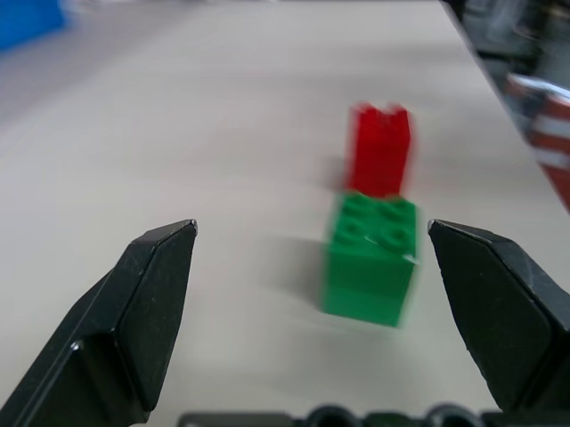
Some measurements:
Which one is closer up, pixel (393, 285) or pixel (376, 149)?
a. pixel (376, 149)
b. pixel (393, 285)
b
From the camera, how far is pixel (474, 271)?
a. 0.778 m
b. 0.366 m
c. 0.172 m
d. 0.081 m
d
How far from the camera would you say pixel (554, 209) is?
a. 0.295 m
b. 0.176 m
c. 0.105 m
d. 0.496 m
b
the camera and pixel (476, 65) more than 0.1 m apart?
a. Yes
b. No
a
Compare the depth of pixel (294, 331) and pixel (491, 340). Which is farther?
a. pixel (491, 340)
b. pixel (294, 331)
b
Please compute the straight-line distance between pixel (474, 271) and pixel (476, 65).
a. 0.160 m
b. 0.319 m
b
